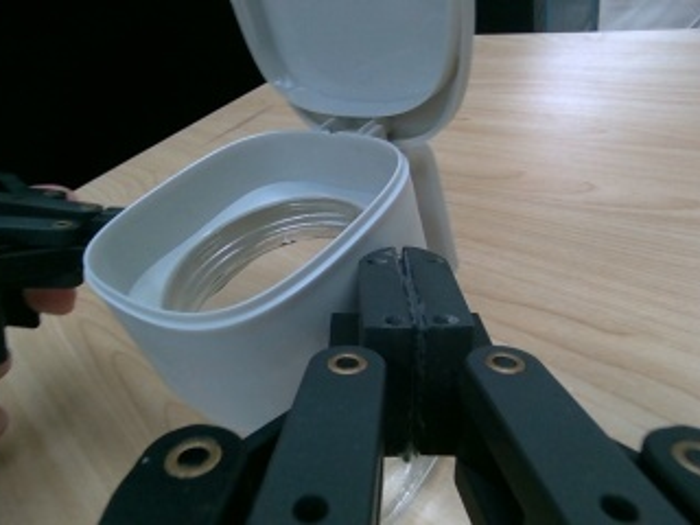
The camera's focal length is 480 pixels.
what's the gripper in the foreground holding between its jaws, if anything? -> nothing visible, jaws look closed
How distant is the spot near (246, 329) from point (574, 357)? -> 5.5 inches
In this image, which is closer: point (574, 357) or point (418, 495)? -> point (418, 495)
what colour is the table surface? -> light wood brown
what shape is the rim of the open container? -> rounded oval
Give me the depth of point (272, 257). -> 11.1 inches
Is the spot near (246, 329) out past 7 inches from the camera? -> nope
